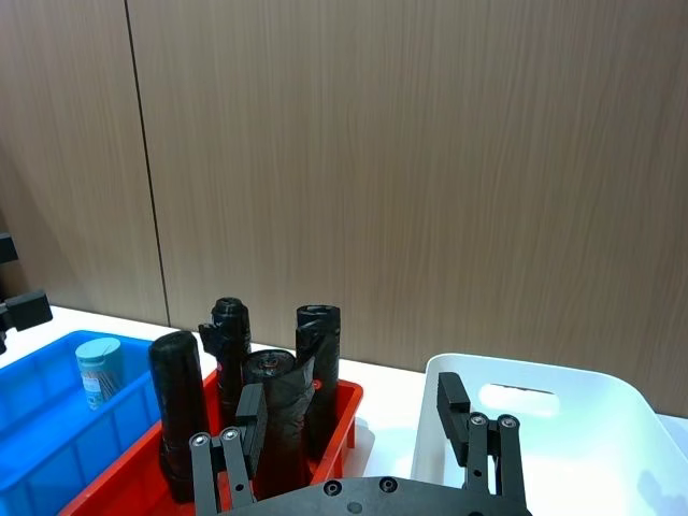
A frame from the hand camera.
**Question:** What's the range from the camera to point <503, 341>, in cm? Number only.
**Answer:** 58

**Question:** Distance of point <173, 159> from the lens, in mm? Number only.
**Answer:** 656

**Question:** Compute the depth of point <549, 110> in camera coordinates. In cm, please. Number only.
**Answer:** 48

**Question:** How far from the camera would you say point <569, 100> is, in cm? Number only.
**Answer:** 47

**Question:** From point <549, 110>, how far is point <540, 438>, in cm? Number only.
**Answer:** 36

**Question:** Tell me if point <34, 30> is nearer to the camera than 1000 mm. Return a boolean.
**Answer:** true

